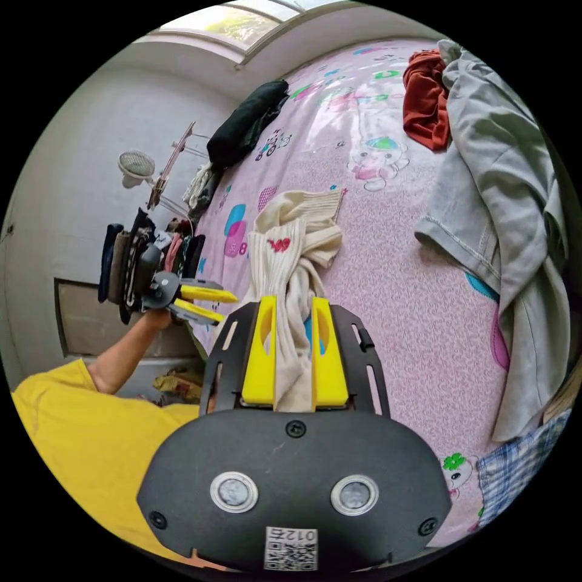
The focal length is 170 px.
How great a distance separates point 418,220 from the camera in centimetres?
18.0

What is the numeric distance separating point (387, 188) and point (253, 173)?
0.521 metres

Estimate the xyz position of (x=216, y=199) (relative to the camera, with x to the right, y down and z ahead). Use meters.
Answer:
(-0.408, -0.525, 0.793)

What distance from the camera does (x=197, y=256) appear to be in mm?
775

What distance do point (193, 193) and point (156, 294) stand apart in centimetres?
99.5

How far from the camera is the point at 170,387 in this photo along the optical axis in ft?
5.223

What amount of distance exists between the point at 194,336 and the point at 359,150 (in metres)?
0.839

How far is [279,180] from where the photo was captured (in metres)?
0.393

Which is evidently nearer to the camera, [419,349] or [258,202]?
[419,349]

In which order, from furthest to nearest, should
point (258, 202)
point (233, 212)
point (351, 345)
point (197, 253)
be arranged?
point (197, 253) > point (233, 212) > point (258, 202) > point (351, 345)

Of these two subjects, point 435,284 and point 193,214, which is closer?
point 435,284

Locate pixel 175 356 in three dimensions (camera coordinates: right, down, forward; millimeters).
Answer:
(-1552, 822, 1882)

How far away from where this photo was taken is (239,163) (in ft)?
2.230

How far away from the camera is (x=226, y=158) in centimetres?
68.5

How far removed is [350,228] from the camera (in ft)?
0.820

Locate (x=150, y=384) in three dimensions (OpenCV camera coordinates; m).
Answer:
(-1.842, 1.155, 1.569)

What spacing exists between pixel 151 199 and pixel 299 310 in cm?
124.8

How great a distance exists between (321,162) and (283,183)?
11.0cm

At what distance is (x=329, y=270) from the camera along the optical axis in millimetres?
266

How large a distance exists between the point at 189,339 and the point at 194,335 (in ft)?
5.508

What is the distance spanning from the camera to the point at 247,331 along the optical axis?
0.086 m

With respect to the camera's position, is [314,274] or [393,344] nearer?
[393,344]

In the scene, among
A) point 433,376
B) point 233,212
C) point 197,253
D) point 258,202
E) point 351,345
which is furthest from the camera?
point 197,253
